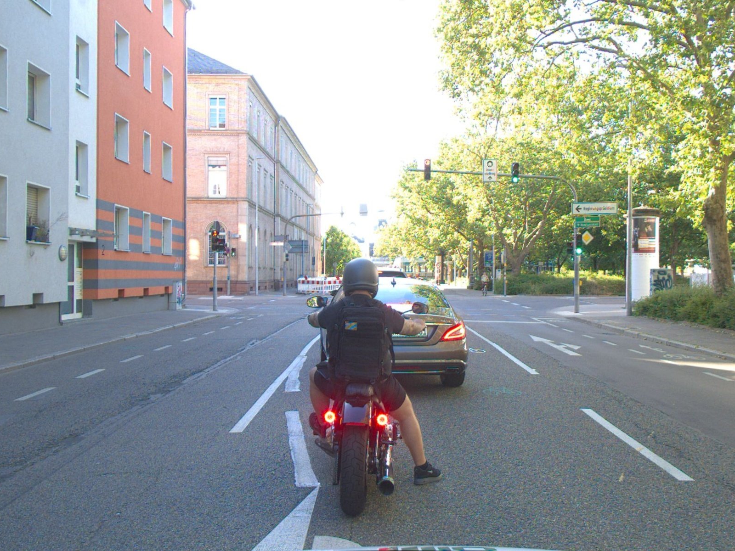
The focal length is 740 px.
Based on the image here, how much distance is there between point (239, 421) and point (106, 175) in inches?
663

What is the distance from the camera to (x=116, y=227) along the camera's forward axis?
24.7 m

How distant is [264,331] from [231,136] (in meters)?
30.7

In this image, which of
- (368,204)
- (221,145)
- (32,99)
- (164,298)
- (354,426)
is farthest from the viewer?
(368,204)

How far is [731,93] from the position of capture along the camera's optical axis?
686 inches

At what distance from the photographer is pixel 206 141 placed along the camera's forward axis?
4855cm

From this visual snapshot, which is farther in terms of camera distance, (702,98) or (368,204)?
(368,204)

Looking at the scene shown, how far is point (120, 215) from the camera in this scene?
24813mm

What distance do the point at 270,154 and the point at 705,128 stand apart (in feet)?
141

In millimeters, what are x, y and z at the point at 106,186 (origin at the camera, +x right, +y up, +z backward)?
(-7877, 2568, -22760)

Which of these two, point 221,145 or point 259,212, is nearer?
point 221,145

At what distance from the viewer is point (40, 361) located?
1350cm

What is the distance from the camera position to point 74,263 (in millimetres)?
21526

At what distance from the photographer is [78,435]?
744 centimetres

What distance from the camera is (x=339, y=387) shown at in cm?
500

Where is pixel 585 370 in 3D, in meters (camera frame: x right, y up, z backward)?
(3.52, -1.46, -11.84)

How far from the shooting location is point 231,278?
48.4 m

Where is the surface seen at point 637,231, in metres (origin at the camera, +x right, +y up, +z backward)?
(11.74, 1.81, -31.74)

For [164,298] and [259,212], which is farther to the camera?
[259,212]

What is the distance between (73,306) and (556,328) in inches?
552

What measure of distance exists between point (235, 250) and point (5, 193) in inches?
1236

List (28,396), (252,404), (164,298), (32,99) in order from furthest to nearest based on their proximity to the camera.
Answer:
(164,298)
(32,99)
(28,396)
(252,404)

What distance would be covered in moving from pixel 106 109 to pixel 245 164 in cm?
2583
